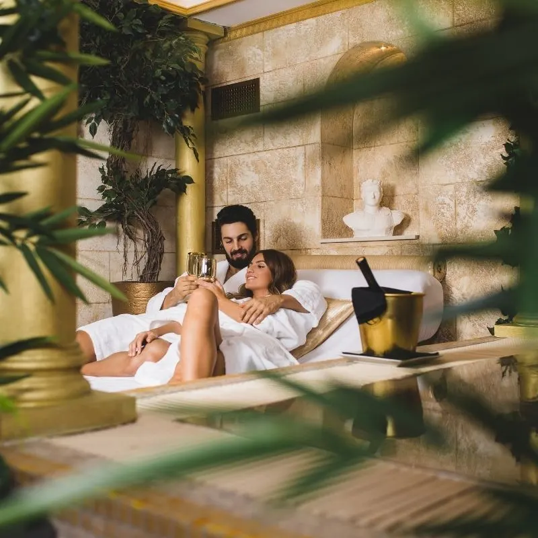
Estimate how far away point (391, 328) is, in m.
1.691
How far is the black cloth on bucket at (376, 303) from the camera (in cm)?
169.8
